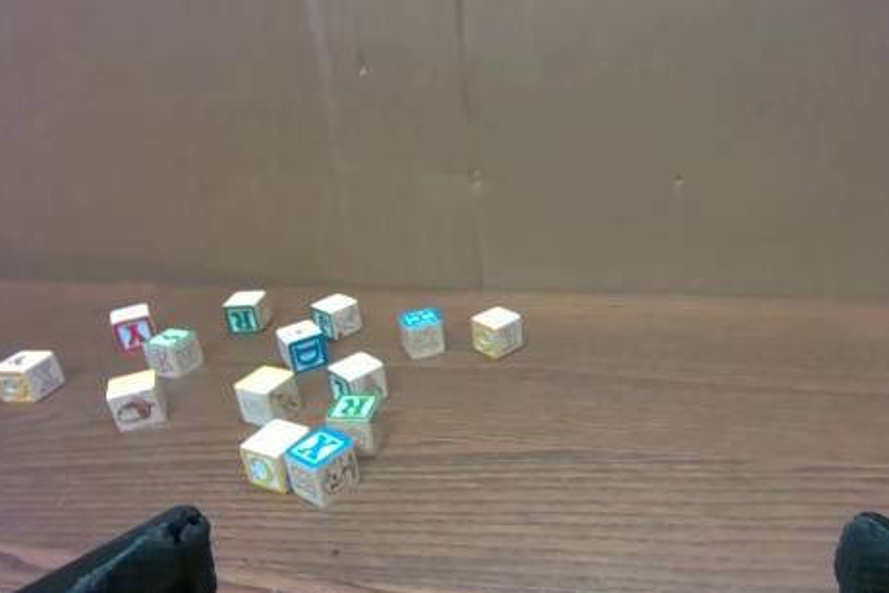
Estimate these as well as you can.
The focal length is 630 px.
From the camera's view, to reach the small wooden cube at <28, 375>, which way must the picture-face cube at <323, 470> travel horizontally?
Left
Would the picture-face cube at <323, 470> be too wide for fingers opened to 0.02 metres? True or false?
True
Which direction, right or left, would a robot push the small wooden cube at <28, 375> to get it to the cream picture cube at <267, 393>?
Right
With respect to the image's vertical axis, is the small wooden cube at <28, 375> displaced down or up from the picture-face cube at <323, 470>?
Up
